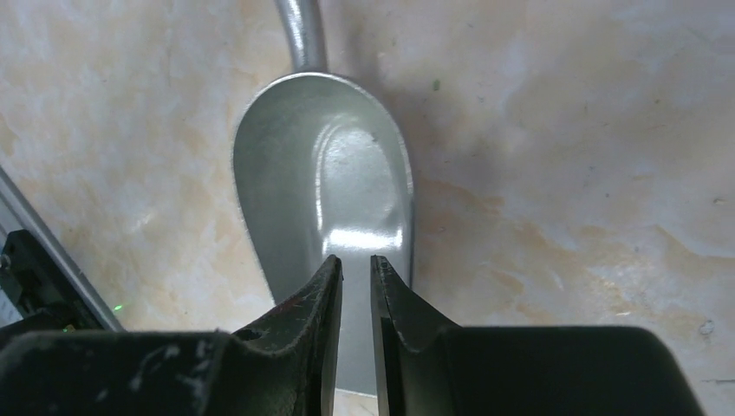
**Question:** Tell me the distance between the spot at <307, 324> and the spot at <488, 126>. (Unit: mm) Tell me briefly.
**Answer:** About 112 millimetres apart.

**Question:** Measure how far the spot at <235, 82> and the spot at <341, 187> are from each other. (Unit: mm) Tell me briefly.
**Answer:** ~83 millimetres

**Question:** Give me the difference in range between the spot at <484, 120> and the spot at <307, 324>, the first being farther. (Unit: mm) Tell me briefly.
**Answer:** Around 73 millimetres deeper.

